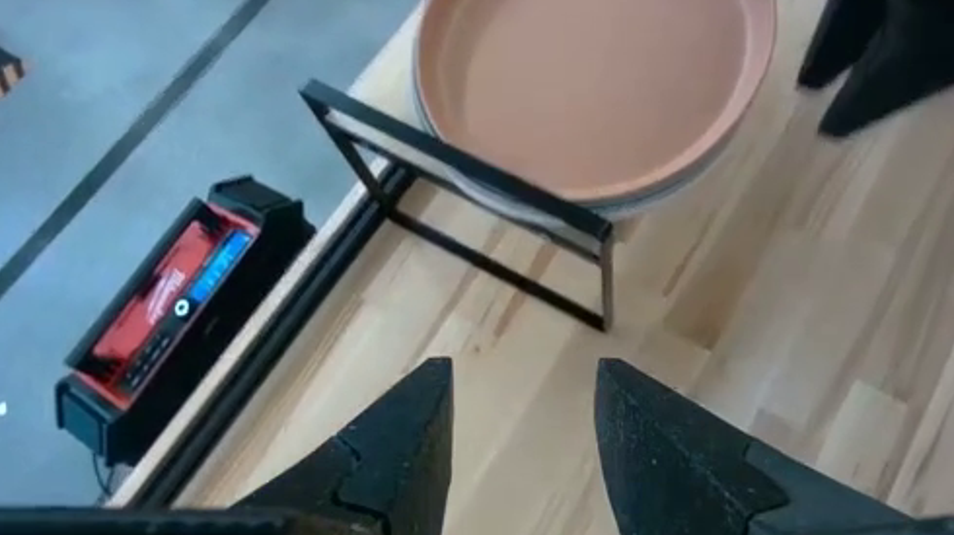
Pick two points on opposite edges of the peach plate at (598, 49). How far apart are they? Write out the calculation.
Physical size: about 18.2 cm
Edge pixels: (417, 67), (766, 67)
Size in the image = 766 - 417 = 349 px
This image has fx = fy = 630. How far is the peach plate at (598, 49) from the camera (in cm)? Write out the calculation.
Depth = focal length * physical size / size in the image = 630 * 18.2 / 349 = 32.9 cm
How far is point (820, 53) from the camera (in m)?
0.274
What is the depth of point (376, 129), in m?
0.346
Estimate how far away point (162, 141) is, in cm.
174.9
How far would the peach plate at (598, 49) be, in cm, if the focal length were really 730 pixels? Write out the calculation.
Depth = focal length * physical size / size in the image = 730 * 18.2 / 349 = 38.1 cm
